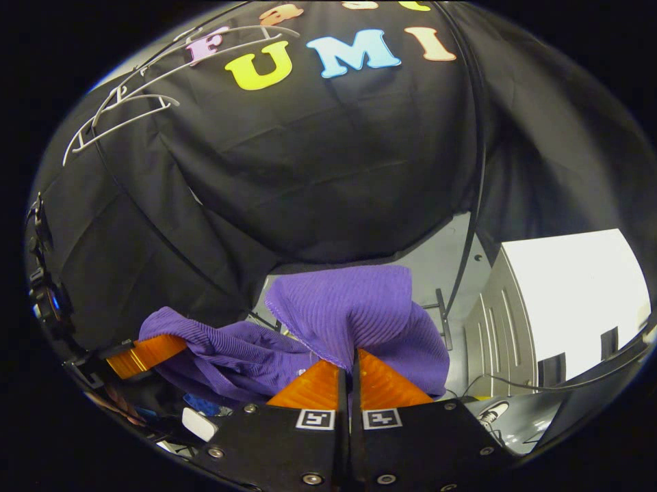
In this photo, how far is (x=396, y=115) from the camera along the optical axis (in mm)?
753

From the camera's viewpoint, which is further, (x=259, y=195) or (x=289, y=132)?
(x=259, y=195)

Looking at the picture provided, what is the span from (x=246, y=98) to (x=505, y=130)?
1.22 m

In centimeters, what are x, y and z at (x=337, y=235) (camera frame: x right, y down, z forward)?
(4.3, -6.2, 112.2)

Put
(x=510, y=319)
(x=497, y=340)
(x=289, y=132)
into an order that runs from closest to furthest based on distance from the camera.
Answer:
(x=510, y=319) → (x=497, y=340) → (x=289, y=132)

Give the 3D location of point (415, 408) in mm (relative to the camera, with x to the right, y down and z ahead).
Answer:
(32, 72, 57)

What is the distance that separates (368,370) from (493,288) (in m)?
0.53

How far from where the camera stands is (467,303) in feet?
2.47

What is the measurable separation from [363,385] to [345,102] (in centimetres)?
101.8

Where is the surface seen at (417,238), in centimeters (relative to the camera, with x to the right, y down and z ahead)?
(46.3, -4.9, 107.0)

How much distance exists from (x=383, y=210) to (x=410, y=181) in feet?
0.68

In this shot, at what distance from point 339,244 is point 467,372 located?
0.91 metres

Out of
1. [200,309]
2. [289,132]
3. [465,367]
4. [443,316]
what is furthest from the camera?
[200,309]

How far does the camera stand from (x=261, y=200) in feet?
3.47

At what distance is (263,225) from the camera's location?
44.70 inches

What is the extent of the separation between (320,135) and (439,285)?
0.92 m

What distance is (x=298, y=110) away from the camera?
783mm

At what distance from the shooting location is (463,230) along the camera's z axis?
1.05 metres

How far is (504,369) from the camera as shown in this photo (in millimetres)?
281

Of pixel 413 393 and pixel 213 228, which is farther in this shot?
pixel 213 228

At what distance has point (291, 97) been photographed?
0.74m

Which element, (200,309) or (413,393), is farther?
(200,309)

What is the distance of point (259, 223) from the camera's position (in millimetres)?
1131
